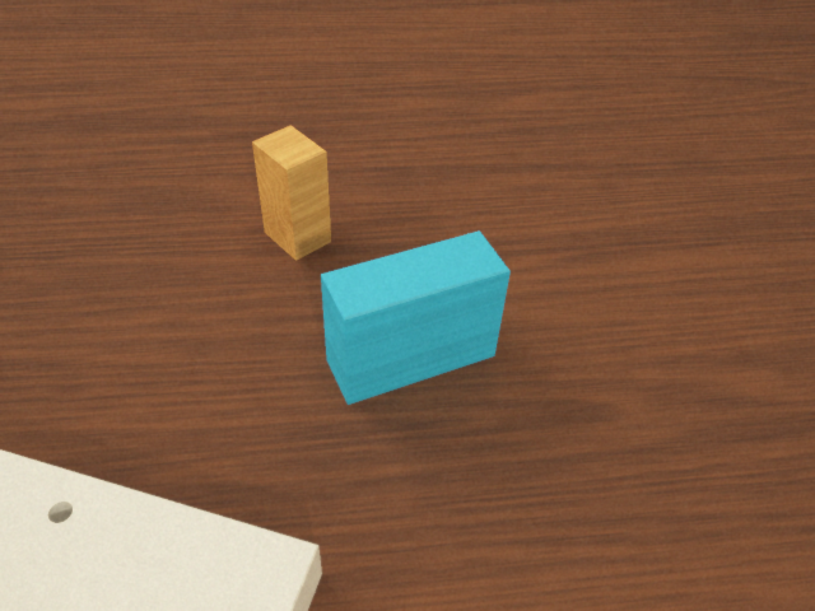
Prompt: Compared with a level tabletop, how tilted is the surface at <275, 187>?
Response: 90°

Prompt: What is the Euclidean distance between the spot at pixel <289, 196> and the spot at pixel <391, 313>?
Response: 8.6 centimetres

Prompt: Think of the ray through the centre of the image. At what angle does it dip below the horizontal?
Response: 47°

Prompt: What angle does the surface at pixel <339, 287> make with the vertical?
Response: 89°

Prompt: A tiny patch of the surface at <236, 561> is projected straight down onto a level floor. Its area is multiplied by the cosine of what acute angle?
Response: 0°

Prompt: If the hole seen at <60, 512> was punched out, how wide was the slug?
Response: 0.7 centimetres

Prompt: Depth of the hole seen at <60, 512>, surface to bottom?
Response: 0.7 centimetres

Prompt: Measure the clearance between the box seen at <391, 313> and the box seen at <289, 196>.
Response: 6.1 centimetres

